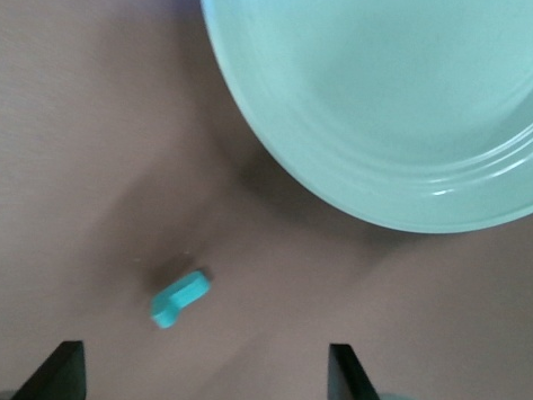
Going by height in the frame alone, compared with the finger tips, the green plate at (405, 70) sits higher.
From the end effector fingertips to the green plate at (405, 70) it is 13.4 centimeters.
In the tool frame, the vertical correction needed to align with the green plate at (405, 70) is 10.8 centimeters up.
